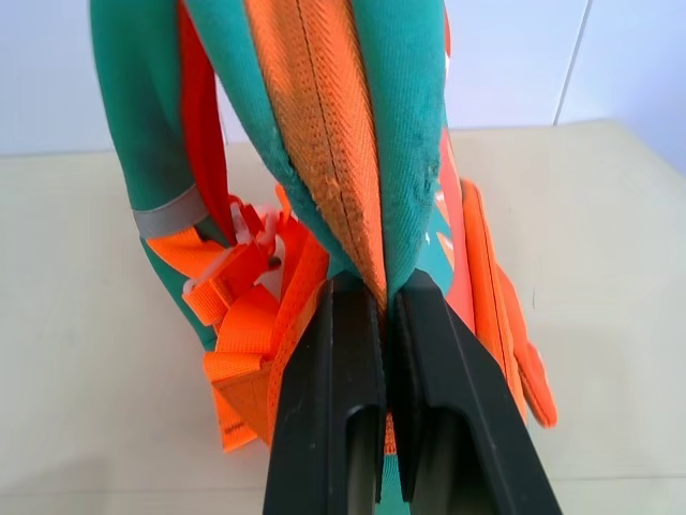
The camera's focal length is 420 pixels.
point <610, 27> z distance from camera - 44 cm
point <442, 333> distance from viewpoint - 7 cm
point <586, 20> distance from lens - 43 cm
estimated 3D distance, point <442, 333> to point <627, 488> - 21 cm
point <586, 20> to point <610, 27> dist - 3 cm
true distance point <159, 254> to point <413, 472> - 16 cm
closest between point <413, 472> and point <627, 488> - point <413, 472>
